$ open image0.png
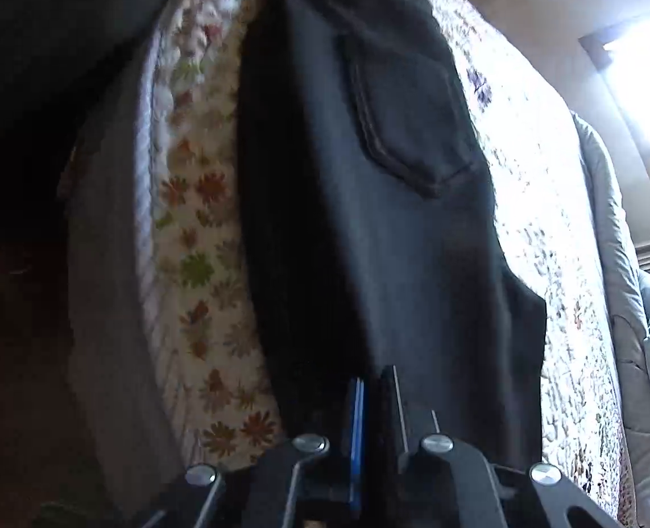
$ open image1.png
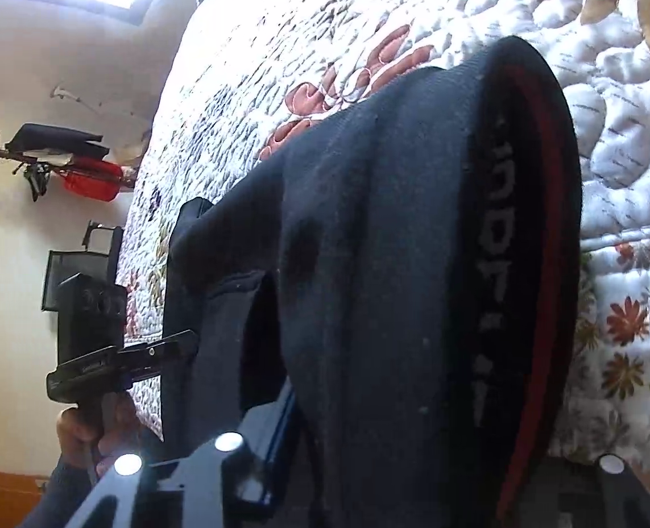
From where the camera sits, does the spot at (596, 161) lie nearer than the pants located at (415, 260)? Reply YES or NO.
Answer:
NO
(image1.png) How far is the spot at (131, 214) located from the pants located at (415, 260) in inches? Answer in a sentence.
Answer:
From the spot at (131, 214) to the pants located at (415, 260) it is 44.1 in.
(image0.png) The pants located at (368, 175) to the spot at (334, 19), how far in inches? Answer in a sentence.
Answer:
The direct distance between the pants located at (368, 175) and the spot at (334, 19) works out to 5.1 in.
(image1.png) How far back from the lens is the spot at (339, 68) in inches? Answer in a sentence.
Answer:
The picture puts the spot at (339, 68) at a depth of 8.6 in.
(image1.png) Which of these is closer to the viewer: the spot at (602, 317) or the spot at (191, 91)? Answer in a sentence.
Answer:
Weighing the spot at (602, 317) against the spot at (191, 91) for camera distance, the nearer is the spot at (602, 317).
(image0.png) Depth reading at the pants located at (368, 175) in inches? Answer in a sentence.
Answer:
Judging by eye, the pants located at (368, 175) are 7.7 in from the camera.
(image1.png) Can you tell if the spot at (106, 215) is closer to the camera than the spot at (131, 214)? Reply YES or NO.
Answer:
NO
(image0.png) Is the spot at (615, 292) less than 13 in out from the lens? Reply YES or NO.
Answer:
NO
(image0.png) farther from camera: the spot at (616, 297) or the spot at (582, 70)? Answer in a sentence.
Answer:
Of the spot at (616, 297) and the spot at (582, 70), the one sitting further away is the spot at (582, 70).
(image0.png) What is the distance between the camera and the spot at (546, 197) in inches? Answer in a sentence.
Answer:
The picture puts the spot at (546, 197) at a depth of 19.9 in.
